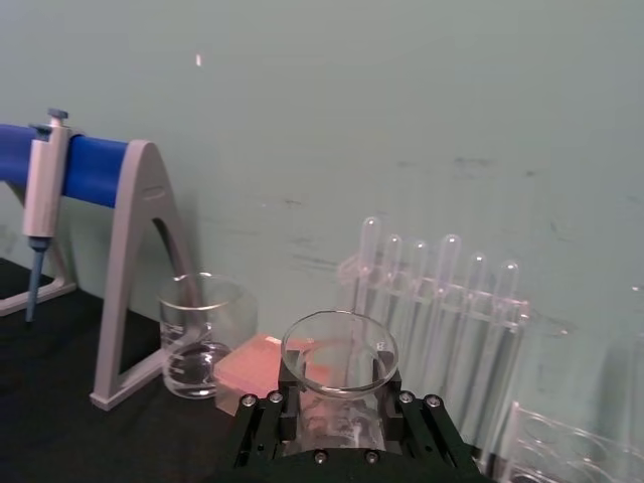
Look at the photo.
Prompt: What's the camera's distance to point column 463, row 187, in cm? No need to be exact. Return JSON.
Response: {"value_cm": 35}

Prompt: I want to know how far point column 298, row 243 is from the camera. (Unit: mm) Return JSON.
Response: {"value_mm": 443}

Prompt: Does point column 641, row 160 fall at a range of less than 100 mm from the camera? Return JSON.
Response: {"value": false}

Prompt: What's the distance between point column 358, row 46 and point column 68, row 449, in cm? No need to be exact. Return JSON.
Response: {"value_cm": 46}

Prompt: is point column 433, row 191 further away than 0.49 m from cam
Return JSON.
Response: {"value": false}

